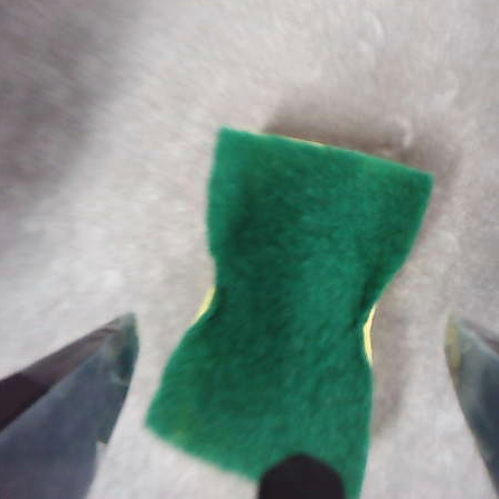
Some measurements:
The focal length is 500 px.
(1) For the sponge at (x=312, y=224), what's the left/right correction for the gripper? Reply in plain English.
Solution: The left/right displacement of the sponge at (x=312, y=224) relative to the tool tip is 0.2 in right.
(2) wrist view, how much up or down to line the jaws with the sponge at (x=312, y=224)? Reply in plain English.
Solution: The up/down move of the end effector in its own frame that lines it up with the sponge at (x=312, y=224) is 0.8 in up.
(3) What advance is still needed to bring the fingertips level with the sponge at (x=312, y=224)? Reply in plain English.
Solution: For the fingertips to be even with the sponge at (x=312, y=224), the arm must advance 0.8 in.
